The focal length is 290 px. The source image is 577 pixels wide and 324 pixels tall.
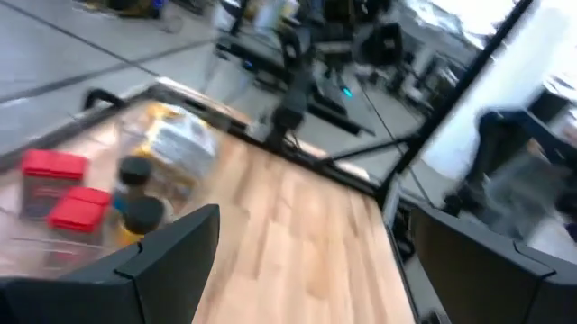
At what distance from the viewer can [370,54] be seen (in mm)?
426

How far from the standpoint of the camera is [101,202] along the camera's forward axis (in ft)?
1.163

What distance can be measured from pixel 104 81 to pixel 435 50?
4.886 meters

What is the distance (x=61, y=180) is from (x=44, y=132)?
0.198 m

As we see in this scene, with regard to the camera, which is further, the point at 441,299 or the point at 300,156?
the point at 300,156

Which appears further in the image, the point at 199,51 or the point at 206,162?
the point at 199,51

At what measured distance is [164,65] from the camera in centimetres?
325.0

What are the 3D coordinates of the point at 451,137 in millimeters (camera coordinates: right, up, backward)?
(2396, 413, -4344)

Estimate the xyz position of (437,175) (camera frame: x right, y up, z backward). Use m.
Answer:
(2.194, -0.154, -4.352)

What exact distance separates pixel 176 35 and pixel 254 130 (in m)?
4.177

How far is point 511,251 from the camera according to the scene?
6.9cm

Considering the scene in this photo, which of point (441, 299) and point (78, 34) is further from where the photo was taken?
point (78, 34)

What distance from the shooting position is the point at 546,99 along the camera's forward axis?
12.266 feet

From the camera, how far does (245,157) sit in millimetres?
760

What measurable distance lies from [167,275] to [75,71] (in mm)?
3071

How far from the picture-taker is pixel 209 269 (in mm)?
97

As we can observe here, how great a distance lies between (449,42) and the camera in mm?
4802

